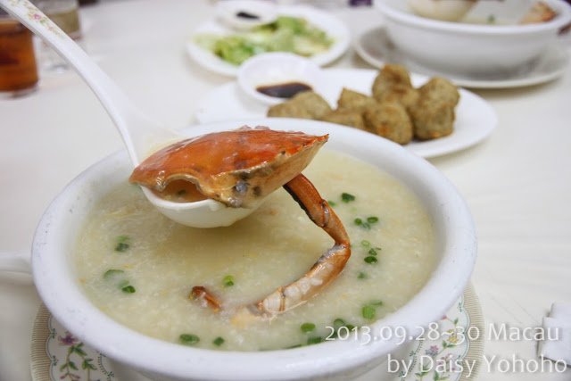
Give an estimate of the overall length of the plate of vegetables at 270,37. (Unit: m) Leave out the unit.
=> 0.155
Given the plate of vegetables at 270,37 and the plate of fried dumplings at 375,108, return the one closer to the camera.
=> plate of fried dumplings
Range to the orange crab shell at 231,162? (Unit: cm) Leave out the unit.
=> 39.6
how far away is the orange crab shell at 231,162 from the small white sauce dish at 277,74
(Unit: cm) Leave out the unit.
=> 31.1
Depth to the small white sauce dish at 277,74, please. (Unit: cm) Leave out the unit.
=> 69.5
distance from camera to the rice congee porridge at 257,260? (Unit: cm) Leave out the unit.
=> 43.5
